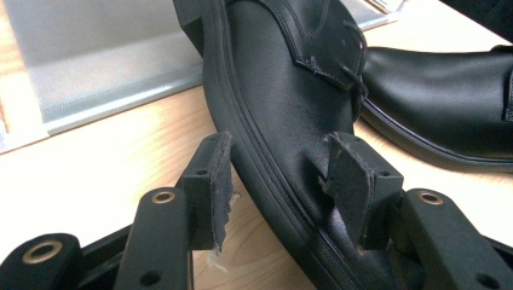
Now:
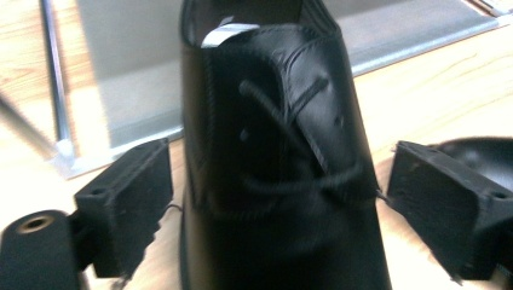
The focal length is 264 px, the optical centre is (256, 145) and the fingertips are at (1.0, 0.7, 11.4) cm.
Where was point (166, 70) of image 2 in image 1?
[99, 58]
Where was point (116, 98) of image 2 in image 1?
[48, 82]
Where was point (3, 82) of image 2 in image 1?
out of view
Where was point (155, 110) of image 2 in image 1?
[89, 91]
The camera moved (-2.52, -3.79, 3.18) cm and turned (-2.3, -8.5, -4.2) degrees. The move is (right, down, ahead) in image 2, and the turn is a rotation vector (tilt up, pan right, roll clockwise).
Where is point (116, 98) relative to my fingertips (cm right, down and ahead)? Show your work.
In image 1: (48, 82)
Lens distortion: small
Without the rotation = (48, 82) rotated by (2.3, 8.5, 4.2) degrees = (108, 65)
Disparity in y = 65 - 98 = -33 px
Pixels from centre = 65 - 145 = -80 px
Depth = (focal length * move down - pixels from centre * move ahead) / disparity = (264 * (-3.79) - (-80) * 3.18) / (-33) = (-1000.56 - (-254.4)) / (-33) = -746.16 / (-33) = 22.6 cm
Right of the camera = (x - centre x) * depth / focal length = (116 - 256) * 22.6 / 264 = -12.0 cm
Down from the camera = (y - centre y) * depth / focal length = (98 - 145) * 22.6 / 264 = -4.0 cm
Offset = (right, down, depth) - fingertips = (-12.0, -4.0, 22.6) - (1.0, 0.7, 11.4) = (-13.0, -4.7, 11.2) cm
Between the fingers? no
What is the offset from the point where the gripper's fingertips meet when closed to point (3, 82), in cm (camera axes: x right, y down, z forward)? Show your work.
In image 1: out of view, so can't triangulate
Depth by eye: about 22.2 cm
Right of the camera: about -21.6 cm
Down from the camera: about -5.3 cm
Offset = (right, down, depth) - fingertips = (-21.6, -5.3, 22.2) - (1.0, 0.7, 11.4) = (-22.6, -6.0, 10.8) cm
Between the fingers? no
